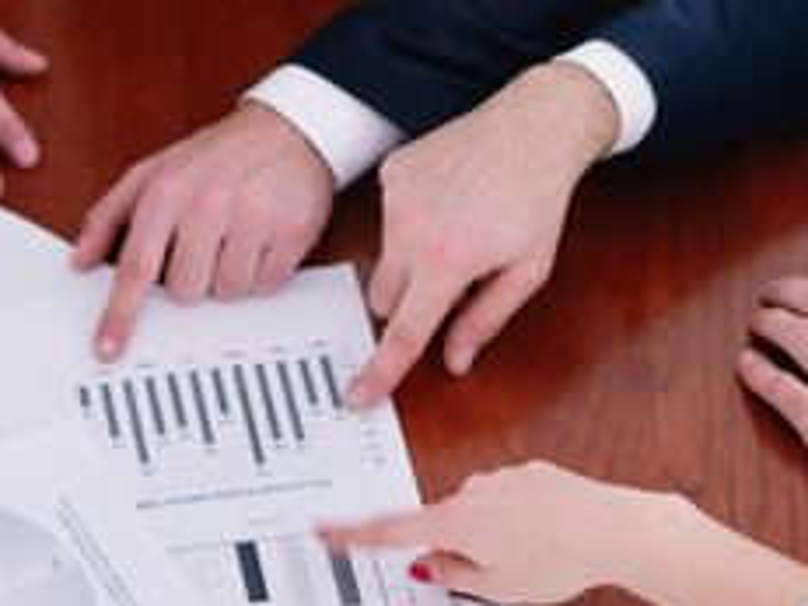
**Question:** Say how far the white shirt sleeve near (330, 120) is from pixel (393, 22). Answer in metres. Format: JSON
**Answer:** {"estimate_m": 0.07}

**Question:** Say how far pixel (159, 176) is from pixel (613, 390). Answer in metres. Format: JSON
**Answer:** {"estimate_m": 0.26}

**Question:** Give me the depth of the white shirt sleeve near (330, 120). Answer in metres. Format: JSON
**Answer:** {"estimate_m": 1.67}

**Question:** How far away from the viewer does pixel (159, 176) sit in metres? Format: JSON
**Answer:** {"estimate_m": 1.65}

**Question:** Could you estimate how far pixel (613, 390) is from the camera in metres? Format: JSON
**Answer:** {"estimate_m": 1.58}

